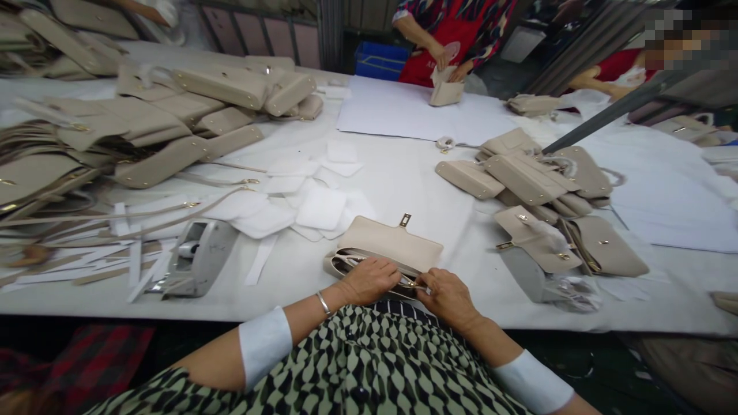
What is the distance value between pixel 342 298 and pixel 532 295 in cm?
57.0

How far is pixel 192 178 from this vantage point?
0.58m

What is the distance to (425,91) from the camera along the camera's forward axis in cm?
116.3

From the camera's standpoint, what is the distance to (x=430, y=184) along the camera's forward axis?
69.7cm

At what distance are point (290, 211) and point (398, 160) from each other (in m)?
0.50

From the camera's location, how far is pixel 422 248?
429 millimetres

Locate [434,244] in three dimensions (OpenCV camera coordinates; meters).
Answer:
(0.158, 0.127, 0.443)

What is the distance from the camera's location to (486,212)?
0.66 m

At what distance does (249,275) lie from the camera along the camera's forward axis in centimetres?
45.2

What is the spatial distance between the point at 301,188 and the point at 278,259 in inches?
11.13

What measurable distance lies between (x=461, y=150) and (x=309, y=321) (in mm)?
993

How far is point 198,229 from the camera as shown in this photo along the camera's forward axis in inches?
16.73

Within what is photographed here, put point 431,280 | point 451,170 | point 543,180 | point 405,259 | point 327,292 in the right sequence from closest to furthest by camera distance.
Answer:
point 327,292
point 431,280
point 405,259
point 543,180
point 451,170

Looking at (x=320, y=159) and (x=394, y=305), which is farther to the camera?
(x=320, y=159)

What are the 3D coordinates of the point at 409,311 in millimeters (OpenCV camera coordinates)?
(70, 249, 321)

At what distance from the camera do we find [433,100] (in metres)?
1.02

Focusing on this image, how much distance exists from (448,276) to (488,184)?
1.575ft

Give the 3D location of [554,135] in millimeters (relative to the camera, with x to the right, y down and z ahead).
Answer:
(1079, -544, 1050)

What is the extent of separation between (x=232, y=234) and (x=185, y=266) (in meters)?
0.12

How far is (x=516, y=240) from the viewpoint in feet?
1.73

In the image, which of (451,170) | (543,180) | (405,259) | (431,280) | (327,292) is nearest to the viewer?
(327,292)

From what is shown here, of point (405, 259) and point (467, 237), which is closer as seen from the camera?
point (405, 259)

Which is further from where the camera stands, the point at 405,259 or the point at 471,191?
the point at 471,191
